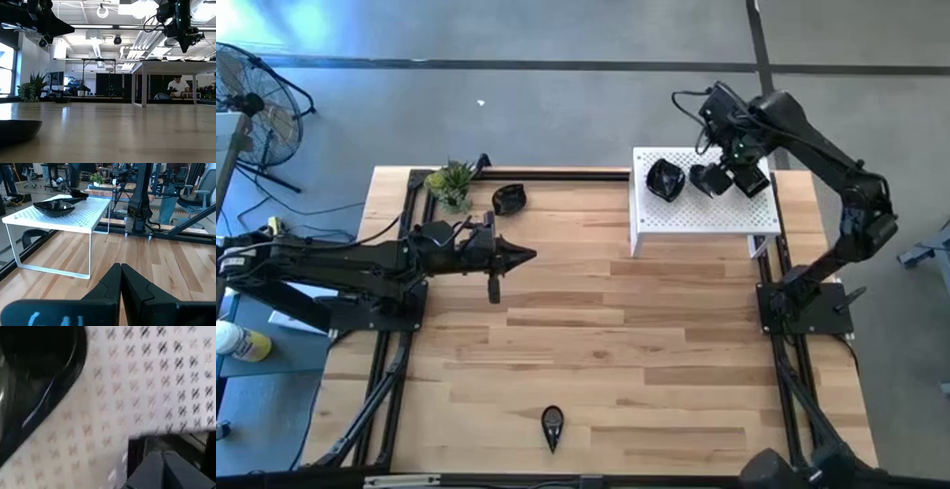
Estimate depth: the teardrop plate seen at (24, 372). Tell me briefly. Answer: 5.6 inches, roughly.
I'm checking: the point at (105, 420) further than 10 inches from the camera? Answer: No.
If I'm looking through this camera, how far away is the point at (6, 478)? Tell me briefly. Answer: That's 6.6 inches.
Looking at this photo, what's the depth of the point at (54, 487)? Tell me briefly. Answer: That's 6.9 inches.
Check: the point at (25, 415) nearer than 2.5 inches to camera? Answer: No.
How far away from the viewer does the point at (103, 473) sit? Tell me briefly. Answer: It's about 7.1 inches away.
